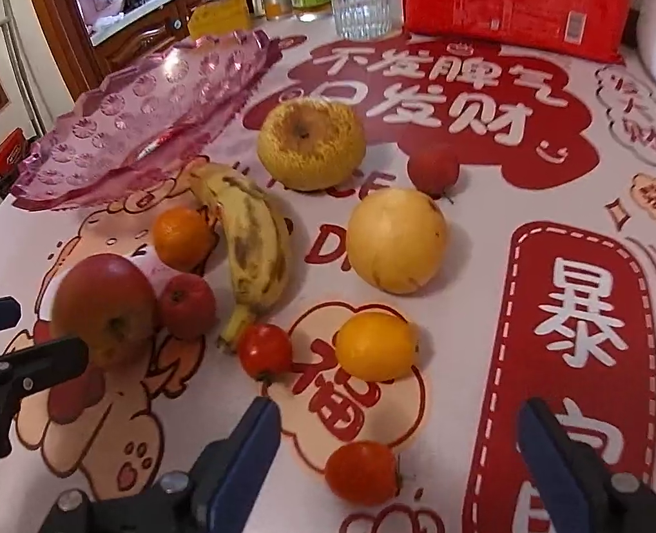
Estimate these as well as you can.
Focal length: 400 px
- From the camera's point of view, is the spot at pixel (194, 205) more than 50 cm away?
- no
- Range to the spot at pixel (316, 504) (cm)?
- Close to 15.0 cm.
- For this image, determine the depth of the spot at pixel (115, 390). Use cm.
- That's 20.4 cm.
- Looking at this photo, would you say the spot at pixel (509, 302) is nearer to the camera than the spot at pixel (456, 515)?
- no
- how far is it the spot at pixel (194, 205) to the spot at pixel (456, 515)
Use cm.
- It comes to 26.5 cm.
- depth of the spot at pixel (643, 231) relative to the spot at pixel (432, 521), how much more
Use cm.
- Around 6.6 cm deeper.
- Please give distance of the spot at pixel (509, 302) from the spot at pixel (643, 231). Use cm.
- About 12.3 cm, straight-line.
